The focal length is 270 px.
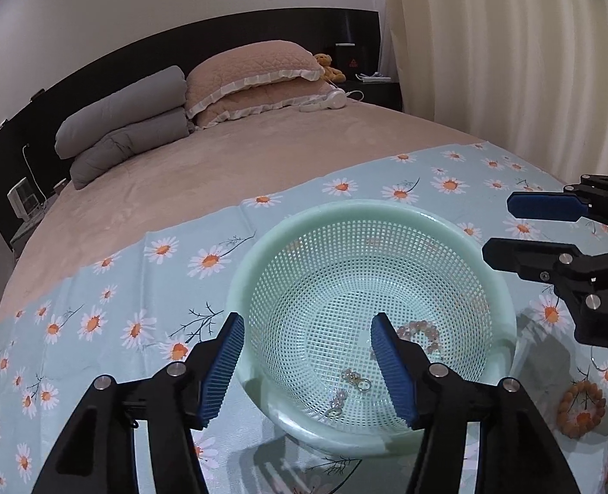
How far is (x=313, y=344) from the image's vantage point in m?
0.22

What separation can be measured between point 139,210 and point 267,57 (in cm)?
93.0

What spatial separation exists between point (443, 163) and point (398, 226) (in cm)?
34.2

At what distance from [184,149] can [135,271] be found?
24.76 inches

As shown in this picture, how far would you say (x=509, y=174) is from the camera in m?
0.43

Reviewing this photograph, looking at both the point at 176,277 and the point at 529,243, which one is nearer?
the point at 529,243

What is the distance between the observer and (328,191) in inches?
16.82

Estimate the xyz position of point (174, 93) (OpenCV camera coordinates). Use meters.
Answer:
(-0.535, -0.634, 0.867)

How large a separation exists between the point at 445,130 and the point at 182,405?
0.89 m

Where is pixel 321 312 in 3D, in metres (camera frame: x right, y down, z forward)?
(0.016, 0.062, 0.248)

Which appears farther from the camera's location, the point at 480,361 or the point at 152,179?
the point at 152,179

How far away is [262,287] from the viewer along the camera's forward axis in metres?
0.21

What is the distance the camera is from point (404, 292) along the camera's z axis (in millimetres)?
255

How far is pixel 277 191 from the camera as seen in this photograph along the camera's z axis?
451mm

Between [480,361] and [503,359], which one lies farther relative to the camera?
[480,361]

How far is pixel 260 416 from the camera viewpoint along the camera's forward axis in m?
0.18

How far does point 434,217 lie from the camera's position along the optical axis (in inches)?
8.56
